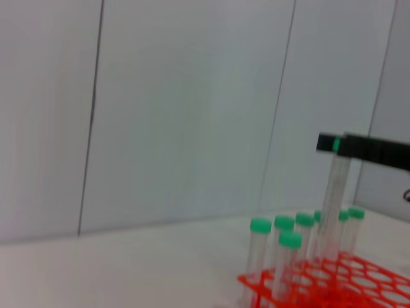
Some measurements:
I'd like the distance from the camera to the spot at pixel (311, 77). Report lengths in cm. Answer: 82 cm.
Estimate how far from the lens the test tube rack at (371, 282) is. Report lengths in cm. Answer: 46 cm.
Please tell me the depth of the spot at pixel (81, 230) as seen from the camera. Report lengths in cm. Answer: 59 cm.
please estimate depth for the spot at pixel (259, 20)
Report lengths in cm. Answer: 70 cm.
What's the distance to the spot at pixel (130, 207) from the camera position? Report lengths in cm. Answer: 63 cm.
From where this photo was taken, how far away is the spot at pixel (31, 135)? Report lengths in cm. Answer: 51 cm.
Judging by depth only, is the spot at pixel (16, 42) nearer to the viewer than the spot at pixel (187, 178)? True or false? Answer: True.
